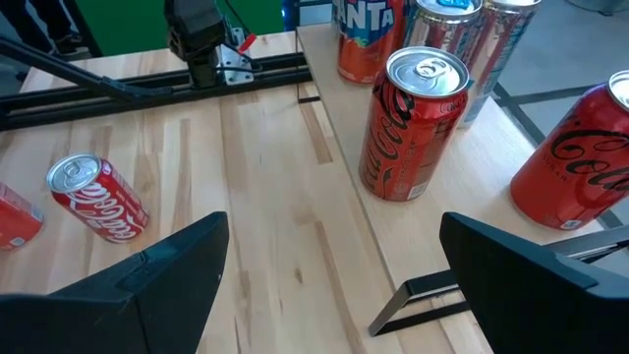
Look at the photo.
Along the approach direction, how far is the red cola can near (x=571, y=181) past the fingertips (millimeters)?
117
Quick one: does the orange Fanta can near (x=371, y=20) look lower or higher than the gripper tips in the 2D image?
higher
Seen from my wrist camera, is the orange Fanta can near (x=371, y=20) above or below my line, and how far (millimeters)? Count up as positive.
89
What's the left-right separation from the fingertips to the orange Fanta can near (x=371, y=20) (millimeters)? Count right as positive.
51
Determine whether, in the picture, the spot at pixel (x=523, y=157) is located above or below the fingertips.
above
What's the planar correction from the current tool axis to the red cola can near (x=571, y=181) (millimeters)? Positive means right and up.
[177, -30]
